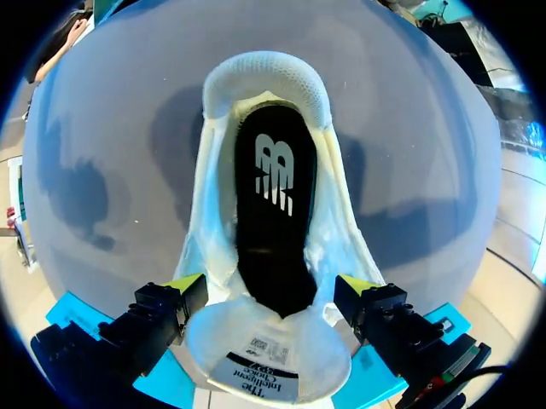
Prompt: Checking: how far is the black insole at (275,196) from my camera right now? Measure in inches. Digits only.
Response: 5.3

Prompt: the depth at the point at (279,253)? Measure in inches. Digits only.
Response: 5.7

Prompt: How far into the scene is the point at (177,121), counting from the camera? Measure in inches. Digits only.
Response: 5.9

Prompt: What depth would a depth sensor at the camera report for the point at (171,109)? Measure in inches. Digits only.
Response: 5.7

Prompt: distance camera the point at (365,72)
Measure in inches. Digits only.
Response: 5.7

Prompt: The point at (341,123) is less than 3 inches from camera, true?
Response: no

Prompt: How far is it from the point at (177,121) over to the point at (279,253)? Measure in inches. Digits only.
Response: 6.3

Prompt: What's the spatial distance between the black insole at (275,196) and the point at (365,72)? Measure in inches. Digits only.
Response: 7.2

